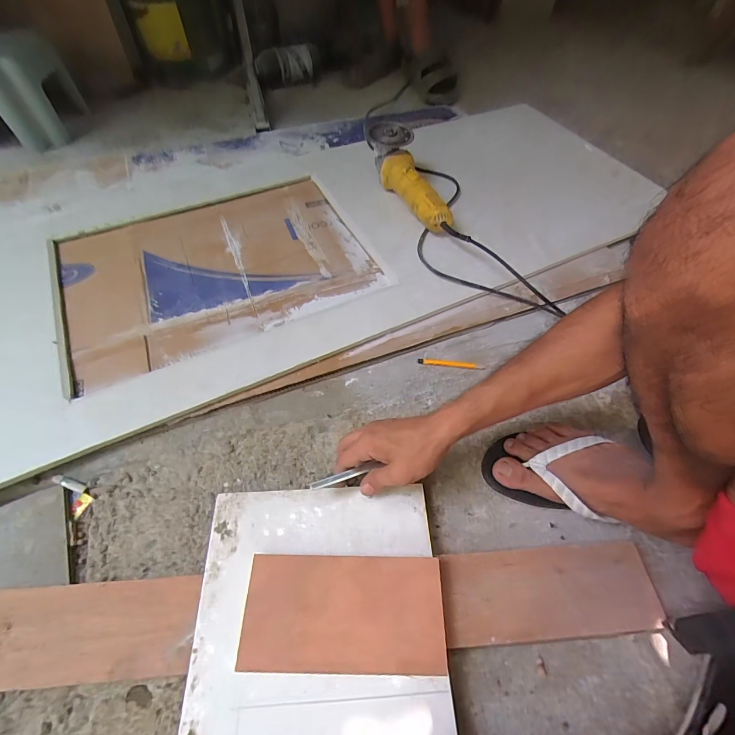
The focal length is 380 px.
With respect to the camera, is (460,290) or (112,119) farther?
(112,119)

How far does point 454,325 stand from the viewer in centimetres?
63.6

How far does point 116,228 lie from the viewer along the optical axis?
713mm

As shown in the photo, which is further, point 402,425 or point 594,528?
point 594,528

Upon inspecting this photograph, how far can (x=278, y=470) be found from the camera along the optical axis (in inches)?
20.17

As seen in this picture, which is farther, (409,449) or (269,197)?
(269,197)

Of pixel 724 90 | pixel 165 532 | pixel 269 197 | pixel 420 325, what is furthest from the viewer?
pixel 724 90

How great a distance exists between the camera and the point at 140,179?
2.707ft

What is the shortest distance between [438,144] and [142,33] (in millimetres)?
898

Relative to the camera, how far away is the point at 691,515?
37.7 cm

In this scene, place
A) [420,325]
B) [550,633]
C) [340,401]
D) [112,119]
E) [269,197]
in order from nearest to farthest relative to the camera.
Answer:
[550,633] → [340,401] → [420,325] → [269,197] → [112,119]

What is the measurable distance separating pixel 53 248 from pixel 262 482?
60.4cm

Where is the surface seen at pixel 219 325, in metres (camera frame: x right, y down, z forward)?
(-0.243, -0.069, 0.616)

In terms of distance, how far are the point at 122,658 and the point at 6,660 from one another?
0.369 feet

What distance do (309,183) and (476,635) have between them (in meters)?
0.864

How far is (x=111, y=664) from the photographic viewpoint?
0.370 m

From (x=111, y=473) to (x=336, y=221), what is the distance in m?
0.588

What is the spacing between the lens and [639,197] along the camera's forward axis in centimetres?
82.8

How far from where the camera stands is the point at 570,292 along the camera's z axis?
69.6 cm

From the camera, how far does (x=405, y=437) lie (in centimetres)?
40.2

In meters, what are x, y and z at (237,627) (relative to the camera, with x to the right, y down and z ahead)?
(-0.134, 0.266, 0.385)

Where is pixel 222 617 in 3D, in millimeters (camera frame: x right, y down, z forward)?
(-151, 260, 390)

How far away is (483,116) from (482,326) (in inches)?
28.75
